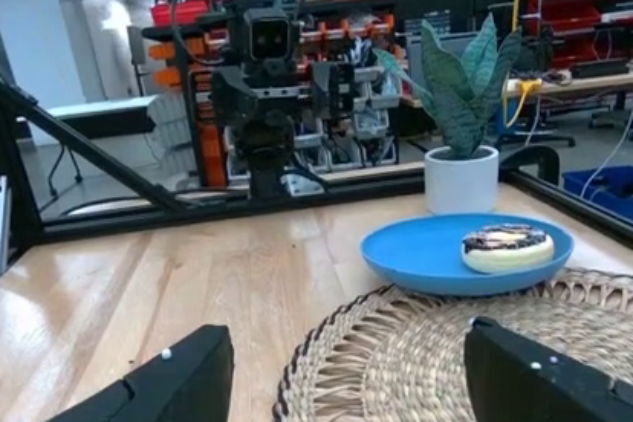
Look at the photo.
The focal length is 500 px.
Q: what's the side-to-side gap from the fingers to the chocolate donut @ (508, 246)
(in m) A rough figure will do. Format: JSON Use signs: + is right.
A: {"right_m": 0.18}
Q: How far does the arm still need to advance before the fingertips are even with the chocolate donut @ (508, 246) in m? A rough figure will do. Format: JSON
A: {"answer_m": 0.33}
